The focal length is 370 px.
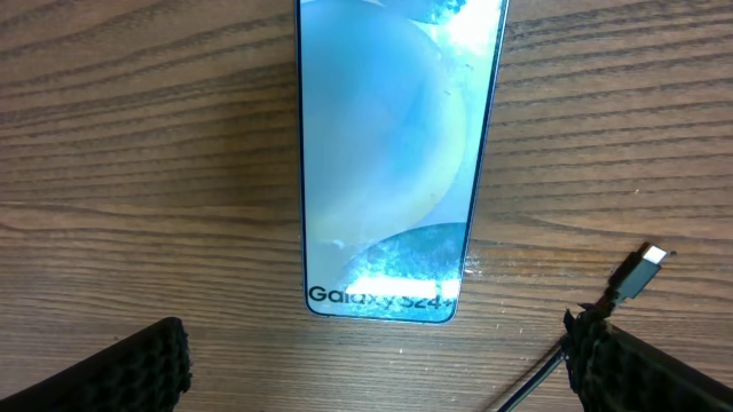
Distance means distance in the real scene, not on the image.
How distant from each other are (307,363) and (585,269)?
0.512ft

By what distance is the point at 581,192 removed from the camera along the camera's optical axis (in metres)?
0.164

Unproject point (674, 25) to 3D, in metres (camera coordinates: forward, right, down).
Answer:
(0.137, 0.114, -0.067)

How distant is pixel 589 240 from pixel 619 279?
2.8 centimetres

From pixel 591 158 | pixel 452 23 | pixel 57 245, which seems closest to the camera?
pixel 452 23

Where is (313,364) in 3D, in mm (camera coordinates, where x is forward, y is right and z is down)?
(213, -31, 91)

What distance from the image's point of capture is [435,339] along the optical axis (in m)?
0.201

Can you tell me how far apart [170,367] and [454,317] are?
144 mm

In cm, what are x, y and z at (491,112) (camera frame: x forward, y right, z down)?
(15.2, 5.1, -3.8)

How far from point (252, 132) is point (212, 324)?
4.43 inches

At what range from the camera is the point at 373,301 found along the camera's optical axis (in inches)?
7.19

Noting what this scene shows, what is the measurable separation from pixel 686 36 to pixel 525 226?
93 mm

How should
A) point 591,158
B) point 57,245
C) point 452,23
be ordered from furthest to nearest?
point 57,245, point 591,158, point 452,23

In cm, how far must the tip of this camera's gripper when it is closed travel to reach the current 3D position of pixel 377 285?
8.4

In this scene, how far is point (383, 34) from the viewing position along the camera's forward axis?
0.135 meters

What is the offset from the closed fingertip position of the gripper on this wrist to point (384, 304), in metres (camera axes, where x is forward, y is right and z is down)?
(0.088, 0.009, 0.015)

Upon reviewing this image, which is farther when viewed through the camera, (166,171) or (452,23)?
(166,171)

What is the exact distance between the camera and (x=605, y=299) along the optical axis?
7.32 inches

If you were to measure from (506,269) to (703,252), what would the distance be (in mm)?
91

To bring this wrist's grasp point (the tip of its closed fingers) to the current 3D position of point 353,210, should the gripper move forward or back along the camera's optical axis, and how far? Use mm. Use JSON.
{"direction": "forward", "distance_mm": 69}

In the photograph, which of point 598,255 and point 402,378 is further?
point 402,378

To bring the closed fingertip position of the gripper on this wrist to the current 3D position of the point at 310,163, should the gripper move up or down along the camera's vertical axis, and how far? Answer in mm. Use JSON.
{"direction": "up", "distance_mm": 52}

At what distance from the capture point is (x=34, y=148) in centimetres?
16.8

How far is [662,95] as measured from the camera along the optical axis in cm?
14.7

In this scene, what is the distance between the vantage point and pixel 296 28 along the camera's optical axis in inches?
5.40

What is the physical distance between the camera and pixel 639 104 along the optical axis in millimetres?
148

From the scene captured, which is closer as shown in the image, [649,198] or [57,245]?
[649,198]
